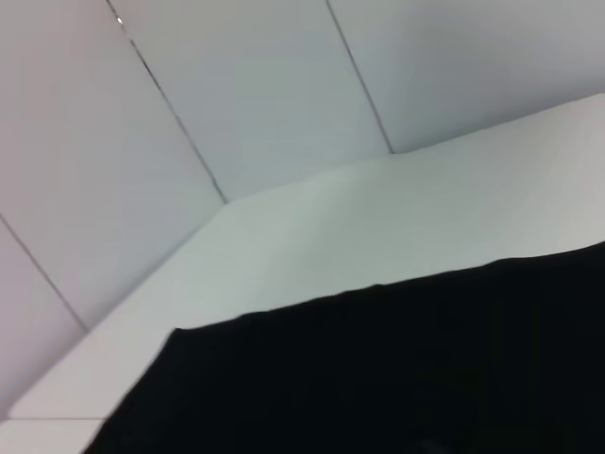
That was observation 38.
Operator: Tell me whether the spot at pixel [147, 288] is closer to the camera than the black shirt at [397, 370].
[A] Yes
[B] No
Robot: B
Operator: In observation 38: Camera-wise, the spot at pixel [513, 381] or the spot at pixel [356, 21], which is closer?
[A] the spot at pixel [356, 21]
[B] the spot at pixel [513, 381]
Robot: B
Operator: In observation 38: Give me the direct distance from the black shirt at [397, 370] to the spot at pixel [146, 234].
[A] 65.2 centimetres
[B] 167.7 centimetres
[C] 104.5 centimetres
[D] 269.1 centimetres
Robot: A
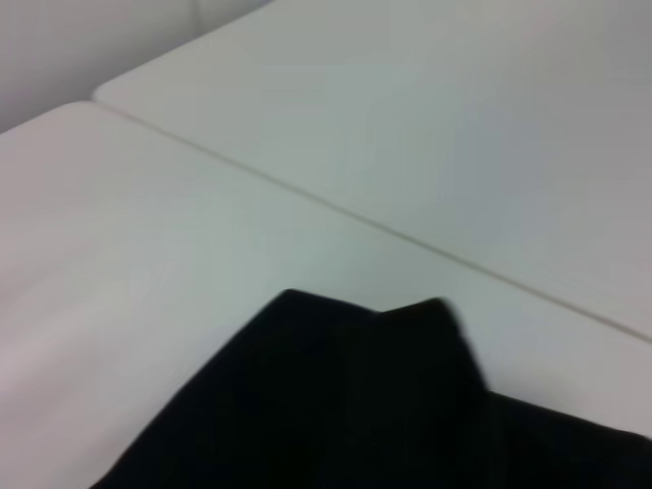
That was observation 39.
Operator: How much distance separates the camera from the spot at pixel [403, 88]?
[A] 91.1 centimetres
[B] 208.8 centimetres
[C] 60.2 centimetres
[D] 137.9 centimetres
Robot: C
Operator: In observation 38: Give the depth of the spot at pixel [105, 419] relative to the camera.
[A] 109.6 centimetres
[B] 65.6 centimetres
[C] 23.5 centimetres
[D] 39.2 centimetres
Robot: B
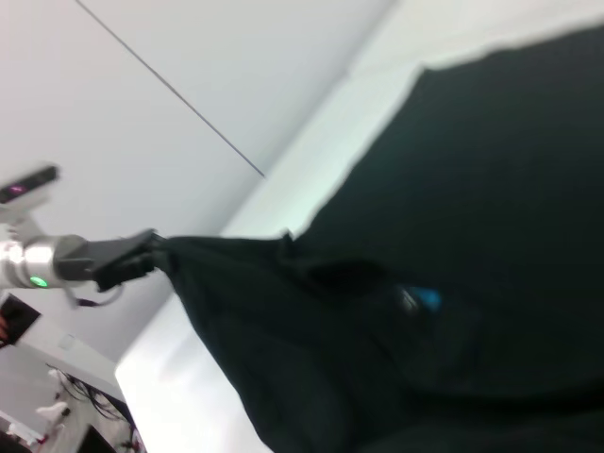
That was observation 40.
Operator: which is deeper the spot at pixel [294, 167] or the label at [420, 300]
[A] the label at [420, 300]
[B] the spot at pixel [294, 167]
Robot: B
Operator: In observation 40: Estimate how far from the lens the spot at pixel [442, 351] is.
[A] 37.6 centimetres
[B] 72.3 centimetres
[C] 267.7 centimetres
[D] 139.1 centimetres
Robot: A
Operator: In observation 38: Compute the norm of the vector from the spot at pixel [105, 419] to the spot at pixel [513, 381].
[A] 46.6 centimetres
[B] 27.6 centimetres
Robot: A
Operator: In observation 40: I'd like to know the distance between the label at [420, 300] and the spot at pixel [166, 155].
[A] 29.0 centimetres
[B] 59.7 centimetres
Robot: B
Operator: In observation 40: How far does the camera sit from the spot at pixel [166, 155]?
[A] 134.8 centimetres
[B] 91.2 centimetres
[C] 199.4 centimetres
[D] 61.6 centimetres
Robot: B
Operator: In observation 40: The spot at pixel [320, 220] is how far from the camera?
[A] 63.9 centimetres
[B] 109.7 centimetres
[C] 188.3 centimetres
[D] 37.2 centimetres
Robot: A
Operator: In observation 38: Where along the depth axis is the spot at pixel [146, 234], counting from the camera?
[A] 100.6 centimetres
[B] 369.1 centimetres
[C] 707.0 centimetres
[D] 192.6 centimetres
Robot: A
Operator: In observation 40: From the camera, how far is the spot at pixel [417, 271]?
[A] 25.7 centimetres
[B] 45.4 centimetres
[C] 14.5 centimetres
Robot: B
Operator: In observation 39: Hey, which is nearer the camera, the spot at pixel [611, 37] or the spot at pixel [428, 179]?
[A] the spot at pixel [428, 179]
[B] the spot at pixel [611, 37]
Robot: A
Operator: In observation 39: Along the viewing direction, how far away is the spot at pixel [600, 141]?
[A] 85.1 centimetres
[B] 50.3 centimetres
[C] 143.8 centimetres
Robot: B
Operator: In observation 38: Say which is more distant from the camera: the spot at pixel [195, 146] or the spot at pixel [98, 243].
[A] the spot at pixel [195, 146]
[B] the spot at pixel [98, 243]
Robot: A
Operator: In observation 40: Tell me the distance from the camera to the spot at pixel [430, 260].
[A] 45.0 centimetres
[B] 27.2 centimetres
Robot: A
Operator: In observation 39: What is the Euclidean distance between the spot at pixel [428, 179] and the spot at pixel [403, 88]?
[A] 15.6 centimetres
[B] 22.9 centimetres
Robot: A
